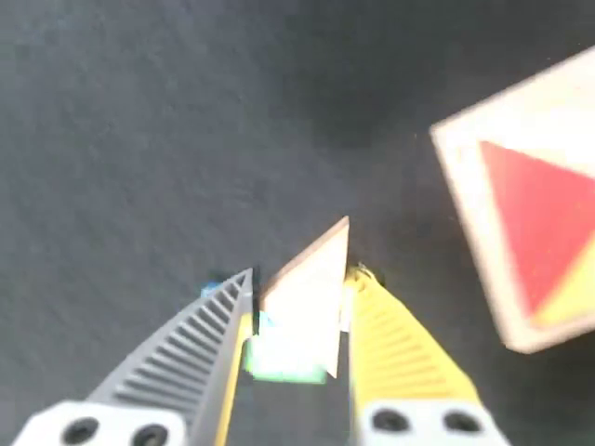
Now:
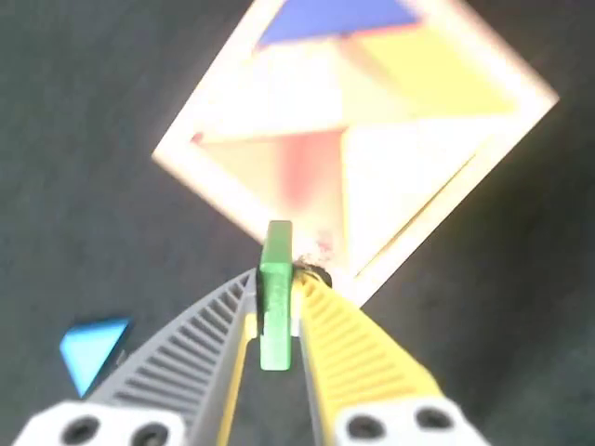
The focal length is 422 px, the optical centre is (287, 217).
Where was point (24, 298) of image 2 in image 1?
[163, 239]
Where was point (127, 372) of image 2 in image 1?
on the gripper
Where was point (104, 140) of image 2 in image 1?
[382, 100]
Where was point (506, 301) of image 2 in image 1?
out of view
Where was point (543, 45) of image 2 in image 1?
out of view
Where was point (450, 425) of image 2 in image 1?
on the gripper
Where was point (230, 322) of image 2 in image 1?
on the gripper
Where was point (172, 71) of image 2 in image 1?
[509, 55]
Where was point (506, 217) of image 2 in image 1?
out of view
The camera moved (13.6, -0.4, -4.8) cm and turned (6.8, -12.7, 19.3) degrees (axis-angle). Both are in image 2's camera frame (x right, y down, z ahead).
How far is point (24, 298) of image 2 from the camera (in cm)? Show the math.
In image 1: (163, 239)
Lens distortion: small
Corrected for the turn = (163, 239) rotated by (-6.8, 12.7, -19.3) degrees = (279, 311)
Shift in x = 279 - 24 = 255 px
Pixels from centre = 279 - 287 = -8 px
Depth = (focal length * move right - pixels from centre * move ahead) / shift = (422 * 13.6 - (-8) * (-4.8)) / 255 = (5739.2 - 38.4) / 255 = 5700.8 / 255 = 22.4 cm
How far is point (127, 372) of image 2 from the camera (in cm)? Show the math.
In image 1: it moves with the camera, so can't triangulate
Depth ≈ 8.5 cm
